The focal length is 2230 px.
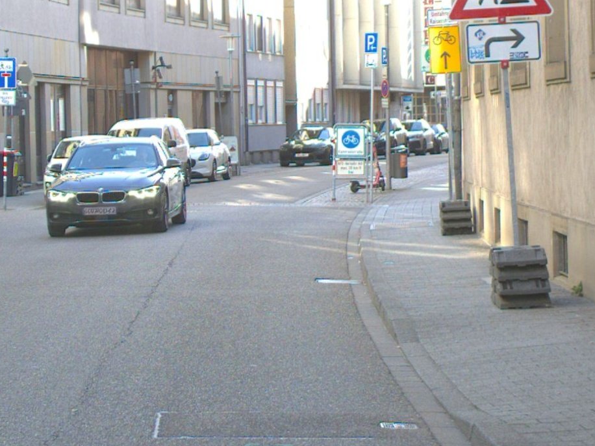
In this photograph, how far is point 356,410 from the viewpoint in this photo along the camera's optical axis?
12505 mm

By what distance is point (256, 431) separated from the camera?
1134 centimetres

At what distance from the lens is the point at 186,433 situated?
447 inches

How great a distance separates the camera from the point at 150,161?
3612cm

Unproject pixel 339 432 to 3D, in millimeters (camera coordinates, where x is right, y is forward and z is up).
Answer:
(212, 11324, -1056)

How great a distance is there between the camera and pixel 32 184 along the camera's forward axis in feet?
169

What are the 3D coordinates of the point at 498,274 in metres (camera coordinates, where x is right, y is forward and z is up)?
(1.93, 21.50, -0.50)

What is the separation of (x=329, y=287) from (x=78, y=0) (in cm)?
3795

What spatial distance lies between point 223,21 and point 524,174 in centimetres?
5209

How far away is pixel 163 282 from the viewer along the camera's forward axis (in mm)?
22353

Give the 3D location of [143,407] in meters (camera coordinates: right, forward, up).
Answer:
(-0.85, 12.36, -1.02)

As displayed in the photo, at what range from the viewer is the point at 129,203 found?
3251cm

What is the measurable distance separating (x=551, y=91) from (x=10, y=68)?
26.0m

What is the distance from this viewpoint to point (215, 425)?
11.6 meters

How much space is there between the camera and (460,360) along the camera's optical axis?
14.8 m

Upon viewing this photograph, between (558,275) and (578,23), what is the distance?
2369 millimetres
